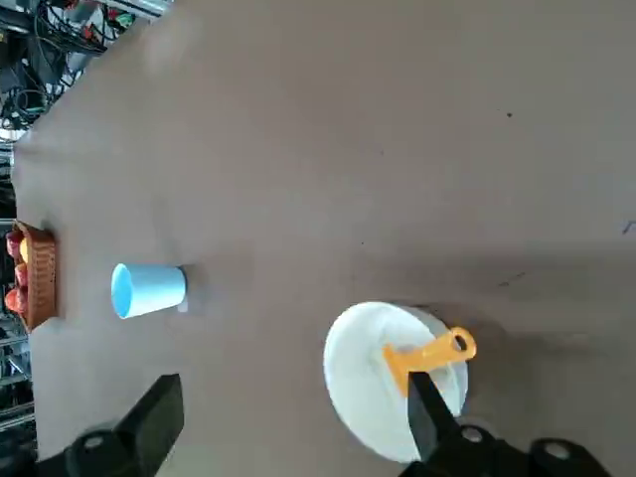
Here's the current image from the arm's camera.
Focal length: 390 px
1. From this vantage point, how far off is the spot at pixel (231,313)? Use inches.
19.6
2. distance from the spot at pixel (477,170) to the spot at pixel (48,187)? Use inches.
43.9
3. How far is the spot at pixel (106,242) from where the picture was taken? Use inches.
30.2
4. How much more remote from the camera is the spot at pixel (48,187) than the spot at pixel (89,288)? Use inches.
6.3
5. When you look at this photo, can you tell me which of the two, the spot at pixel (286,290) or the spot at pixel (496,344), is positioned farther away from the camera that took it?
spot at pixel (286,290)
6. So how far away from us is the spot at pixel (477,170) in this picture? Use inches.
11.0
